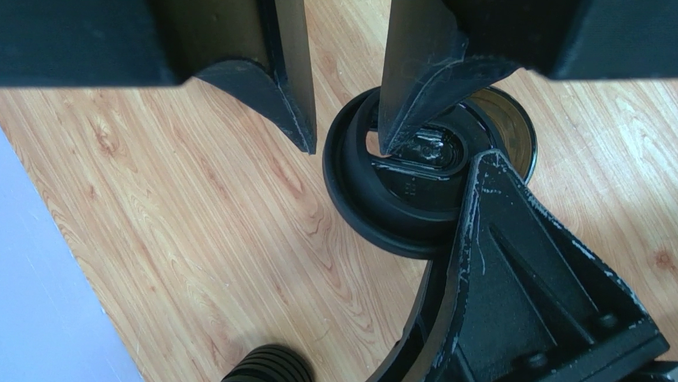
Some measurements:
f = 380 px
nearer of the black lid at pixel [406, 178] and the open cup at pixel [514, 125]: black lid
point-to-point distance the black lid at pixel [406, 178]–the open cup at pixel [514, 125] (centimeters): 11.6
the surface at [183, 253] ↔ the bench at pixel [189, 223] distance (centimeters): 4.1
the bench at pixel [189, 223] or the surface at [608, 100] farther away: bench at pixel [189, 223]
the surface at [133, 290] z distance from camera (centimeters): 49.0
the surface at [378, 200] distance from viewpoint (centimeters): 14.6
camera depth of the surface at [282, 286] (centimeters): 41.4
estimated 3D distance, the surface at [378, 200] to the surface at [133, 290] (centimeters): 46.3
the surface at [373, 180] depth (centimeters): 14.6
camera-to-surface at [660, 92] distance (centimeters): 27.8
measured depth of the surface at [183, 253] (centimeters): 45.4
